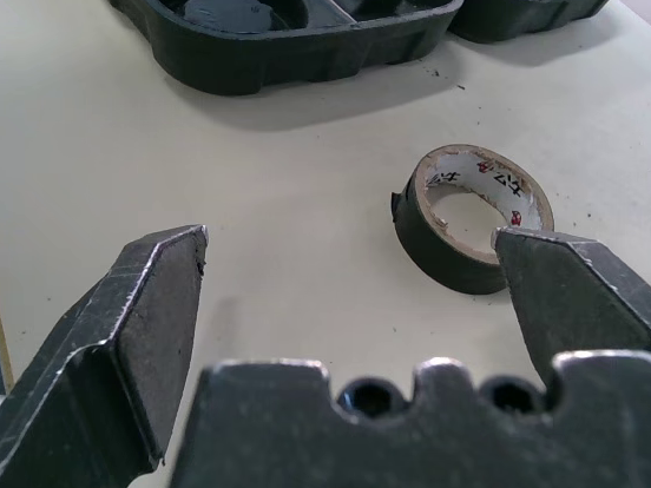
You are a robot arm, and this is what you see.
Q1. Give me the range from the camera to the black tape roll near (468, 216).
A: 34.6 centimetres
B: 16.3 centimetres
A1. B

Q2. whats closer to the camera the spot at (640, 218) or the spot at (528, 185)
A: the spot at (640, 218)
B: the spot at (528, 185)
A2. B

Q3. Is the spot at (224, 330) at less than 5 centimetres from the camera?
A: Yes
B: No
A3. B

